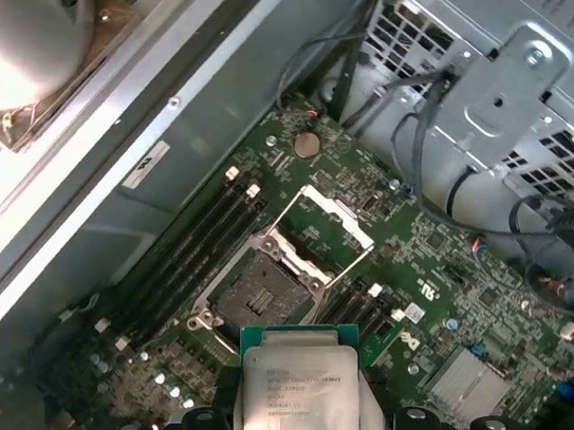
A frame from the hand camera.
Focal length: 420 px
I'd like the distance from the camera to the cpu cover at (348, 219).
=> Approximately 12.7 in
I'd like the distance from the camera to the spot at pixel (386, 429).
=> Approximately 4.4 in
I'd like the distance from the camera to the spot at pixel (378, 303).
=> Approximately 12.2 in
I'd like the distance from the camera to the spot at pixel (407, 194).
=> Approximately 12.3 in
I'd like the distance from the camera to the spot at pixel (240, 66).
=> Approximately 8.9 in
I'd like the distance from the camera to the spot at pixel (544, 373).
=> Approximately 12.4 in
